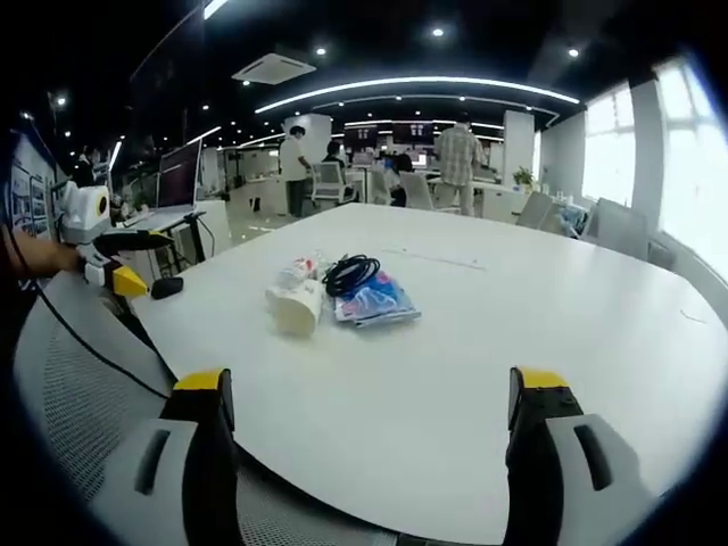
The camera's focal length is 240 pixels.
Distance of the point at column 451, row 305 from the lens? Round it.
It's 0.42 metres away.
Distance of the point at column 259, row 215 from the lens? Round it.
It's 4.46 metres away.
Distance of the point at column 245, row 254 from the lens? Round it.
It's 0.65 metres away.
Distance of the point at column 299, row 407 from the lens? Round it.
It's 0.23 metres away.
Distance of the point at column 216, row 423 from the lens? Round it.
It's 0.06 metres away.
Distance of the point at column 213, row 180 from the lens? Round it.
It's 4.94 metres away.
